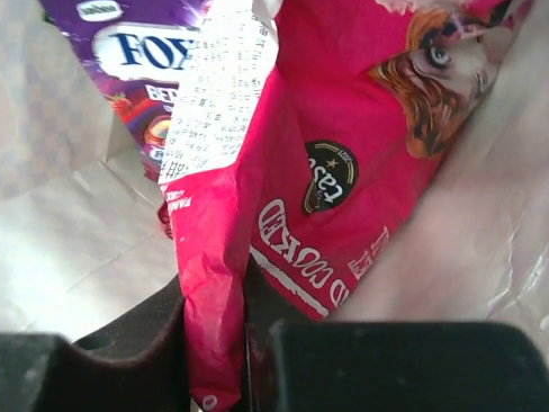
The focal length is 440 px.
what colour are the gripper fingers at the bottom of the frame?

Black

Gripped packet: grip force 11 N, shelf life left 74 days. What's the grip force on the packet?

The grip force is 11 N.

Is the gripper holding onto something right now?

Yes, it has part of a packet pinched between its jaws.

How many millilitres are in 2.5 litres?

2500 mL

Length of the straight line joining the purple pouch @ [126, 48] and the point at [350, 70] in centimetres?

12.7 cm.

what is distance of the purple pouch @ [126, 48] to the camera
In centimetres, please.

23.2 cm.

Find the distance between the point at [431, 188] and the camera. In centimetres, please.

24.8 cm.

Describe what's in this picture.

A wrist-camera view of a dark gripper pinching a crinkled snack packet, with another printed packet behind it on a pale, wrinkled surface.

Work out how far the point at [531, 355] is from the camera's viewpoint. In centimetres, please.

3.5 cm.

